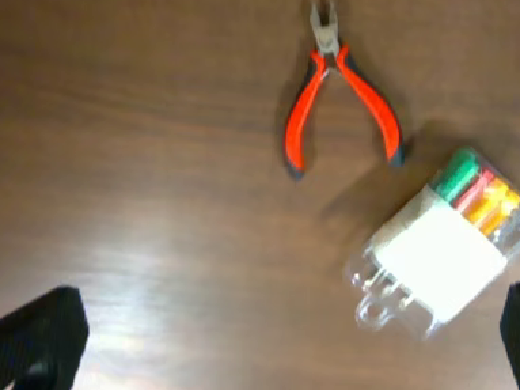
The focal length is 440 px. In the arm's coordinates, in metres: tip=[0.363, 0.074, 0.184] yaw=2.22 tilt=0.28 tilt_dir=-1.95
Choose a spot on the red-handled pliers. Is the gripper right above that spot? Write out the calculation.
Red-handled pliers: at (333, 50)
Where the gripper would land: (341, 139)
Gap right in the image ≈ -0.006 m
Gap up in the image ≈ 0.056 m
Image right, in the arm's axes = (cos(yaw), sin(yaw)) = (cos(2.22), sin(2.22)) = (-0.605, 0.797)
Image up, in the arm's axes = (-sin(yaw), cos(yaw)) = (-0.797, -0.605)
Move = gap right × image right + gap up × image up = -0.006 × (-0.605, 0.797) + 0.056 × (-0.797, -0.605) = (-0.041, -0.039) m
New position = tip + move = (0.363, 0.074) + (-0.041, -0.039) = (0.322, 0.035) m
Distance to move = √((-0.041)² + (-0.039)²) = 0.057 m
Lined up (within 0.02 m)? 0.057 ≥ 0.02, so no
